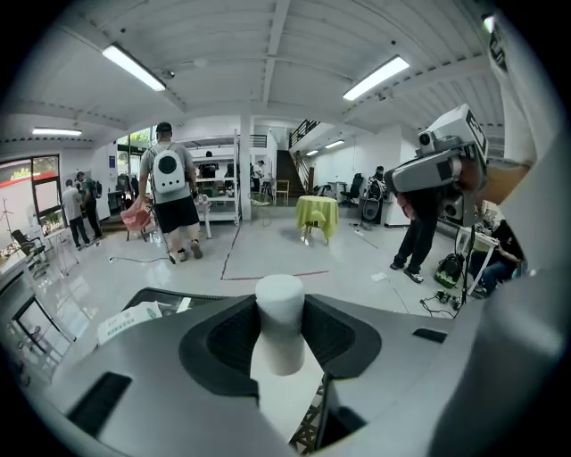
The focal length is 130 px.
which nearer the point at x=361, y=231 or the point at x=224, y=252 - The point at x=224, y=252.
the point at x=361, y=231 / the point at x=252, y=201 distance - 8.2 feet.
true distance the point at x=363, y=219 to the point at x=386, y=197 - 2.7 feet.
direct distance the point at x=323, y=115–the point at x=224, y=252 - 12.2 feet.
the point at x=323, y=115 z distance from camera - 8.8 feet.
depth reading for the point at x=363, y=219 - 10.0 feet.
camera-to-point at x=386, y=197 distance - 9.3 feet.
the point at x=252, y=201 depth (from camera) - 9.7 feet.
